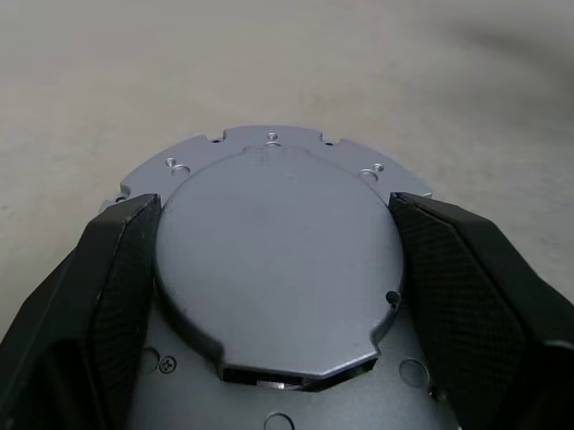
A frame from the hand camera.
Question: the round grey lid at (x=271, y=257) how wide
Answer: Looks like 0.048 m.

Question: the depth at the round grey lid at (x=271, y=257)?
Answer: That's 0.084 m.

